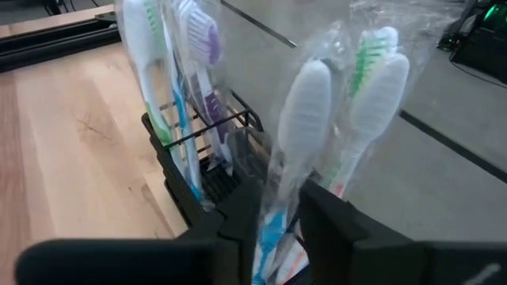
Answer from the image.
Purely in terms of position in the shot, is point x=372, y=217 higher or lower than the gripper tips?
Point x=372, y=217 is lower in the shot.
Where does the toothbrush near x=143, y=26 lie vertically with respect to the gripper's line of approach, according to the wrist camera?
Approximately 6.4 cm up.
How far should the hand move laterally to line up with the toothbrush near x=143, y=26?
Around 5.9 cm left.
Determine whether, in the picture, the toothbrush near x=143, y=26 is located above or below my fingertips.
The toothbrush near x=143, y=26 appears above the fingertips in the picture.
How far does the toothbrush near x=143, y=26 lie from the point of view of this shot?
11.3 cm, roughly.
